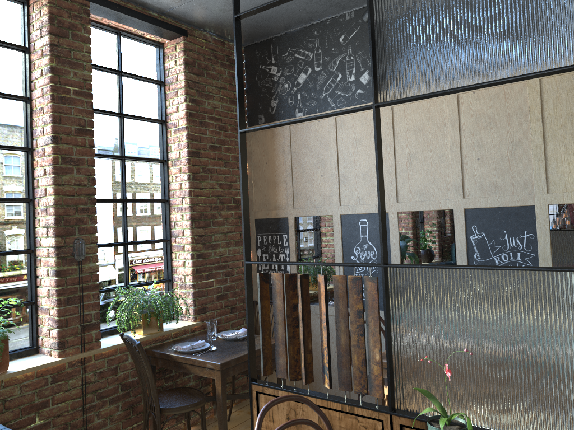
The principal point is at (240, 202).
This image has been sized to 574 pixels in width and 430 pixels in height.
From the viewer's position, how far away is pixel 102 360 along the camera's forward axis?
3356mm

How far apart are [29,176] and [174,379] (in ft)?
6.15

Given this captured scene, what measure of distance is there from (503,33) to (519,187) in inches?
71.8

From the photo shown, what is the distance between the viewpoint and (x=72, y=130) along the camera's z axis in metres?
3.29

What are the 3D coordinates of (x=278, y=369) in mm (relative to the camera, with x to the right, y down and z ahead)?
(187, 800, 2363)

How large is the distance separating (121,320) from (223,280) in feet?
3.41

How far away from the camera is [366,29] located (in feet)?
13.0

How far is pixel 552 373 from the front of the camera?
65.9 inches

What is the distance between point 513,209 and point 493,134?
53 centimetres

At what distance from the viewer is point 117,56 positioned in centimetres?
396

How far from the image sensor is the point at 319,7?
13.1 ft

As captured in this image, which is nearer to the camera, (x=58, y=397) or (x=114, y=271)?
(x=58, y=397)

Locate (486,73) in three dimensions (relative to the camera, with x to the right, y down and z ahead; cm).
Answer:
(90, -47, 181)

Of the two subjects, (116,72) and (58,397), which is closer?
(58,397)

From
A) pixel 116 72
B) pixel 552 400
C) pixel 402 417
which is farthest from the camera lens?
pixel 116 72

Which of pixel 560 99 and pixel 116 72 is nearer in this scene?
pixel 560 99

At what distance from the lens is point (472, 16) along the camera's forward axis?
1838 millimetres

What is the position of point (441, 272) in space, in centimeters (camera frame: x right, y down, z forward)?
(78, 27, 191)

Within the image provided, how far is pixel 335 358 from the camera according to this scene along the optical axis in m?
4.13

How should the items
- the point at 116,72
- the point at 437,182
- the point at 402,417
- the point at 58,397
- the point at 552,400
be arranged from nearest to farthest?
1. the point at 552,400
2. the point at 402,417
3. the point at 58,397
4. the point at 437,182
5. the point at 116,72

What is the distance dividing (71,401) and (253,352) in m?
1.43

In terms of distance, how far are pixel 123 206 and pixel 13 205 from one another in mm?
881

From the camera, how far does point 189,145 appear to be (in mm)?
4132
